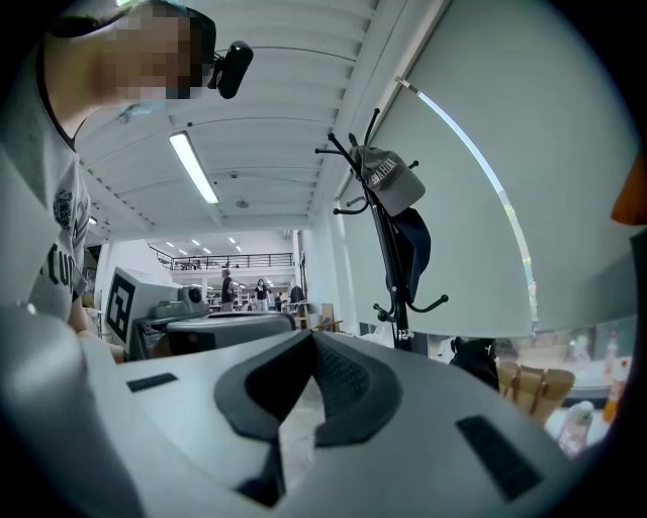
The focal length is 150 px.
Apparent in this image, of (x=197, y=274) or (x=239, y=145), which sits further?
(x=197, y=274)

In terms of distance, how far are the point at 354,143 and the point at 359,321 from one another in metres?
1.889

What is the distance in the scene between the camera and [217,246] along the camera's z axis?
3.497 m

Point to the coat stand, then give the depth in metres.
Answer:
(391, 274), 0.380 metres

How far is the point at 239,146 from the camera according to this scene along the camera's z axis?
5.051 feet

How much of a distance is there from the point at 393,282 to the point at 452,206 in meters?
0.749

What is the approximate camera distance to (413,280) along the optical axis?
0.330 m

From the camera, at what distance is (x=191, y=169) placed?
51.62 inches

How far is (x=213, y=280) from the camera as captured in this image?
3476mm

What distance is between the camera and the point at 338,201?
237.7 cm

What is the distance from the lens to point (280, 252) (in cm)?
380.0

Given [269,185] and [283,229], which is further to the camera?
[283,229]

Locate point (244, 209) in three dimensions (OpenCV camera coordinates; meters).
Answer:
(-1.485, -0.994, 2.849)

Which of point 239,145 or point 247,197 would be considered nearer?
point 239,145

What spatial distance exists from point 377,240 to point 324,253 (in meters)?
1.201

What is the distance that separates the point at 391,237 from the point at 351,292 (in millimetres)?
1697

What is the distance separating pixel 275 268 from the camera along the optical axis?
3.640 meters

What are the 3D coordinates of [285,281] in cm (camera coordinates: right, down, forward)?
(-80.4, 57.1, 376.7)
